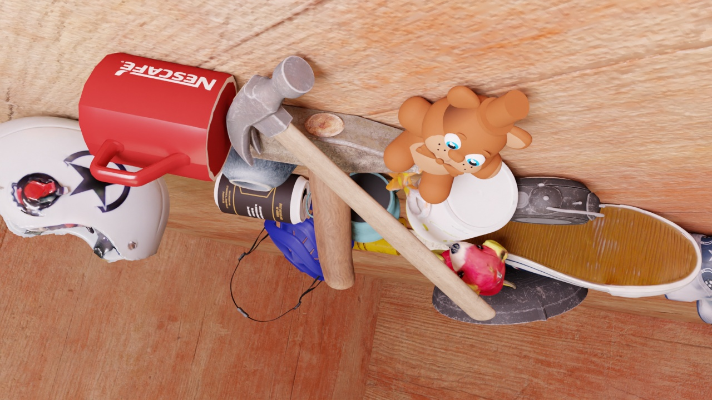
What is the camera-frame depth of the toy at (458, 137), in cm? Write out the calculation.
Edge pixels: (388, 144), (529, 144)
Physical size parallel to the image plane ≈ 10.4 cm
Size in the image = 529 - 388 = 141 px
Focal length ≈ 510 px
Distance from the camera = focal length · physical size / size in the image = 510 · 10.4 / 141 = 37.6 cm
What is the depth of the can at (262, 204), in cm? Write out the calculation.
Edge pixels: (214, 197), (310, 197)
Physical size parallel to the image plane ≈ 14.1 cm
Size in the image = 310 - 214 = 96 px
Distance from the camera = focal length · physical size / size in the image = 510 · 14.1 / 96 = 74.9 cm
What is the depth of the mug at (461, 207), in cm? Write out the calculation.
Edge pixels: (408, 221), (517, 190)
Physical size parallel to the image plane ≈ 11.8 cm
Size in the image = √((517 - 408)² + (221 - 190)²) = 113 px
Distance from the camera = focal length · physical size / size in the image = 510 · 11.8 / 113 = 53.3 cm
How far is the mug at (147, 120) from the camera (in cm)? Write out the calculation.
Edge pixels: (78, 103), (231, 103)
Physical size parallel to the image plane ≈ 12.2 cm
Size in the image = 231 - 78 = 153 px
Distance from the camera = focal length · physical size / size in the image = 510 · 12.2 / 153 = 40.7 cm
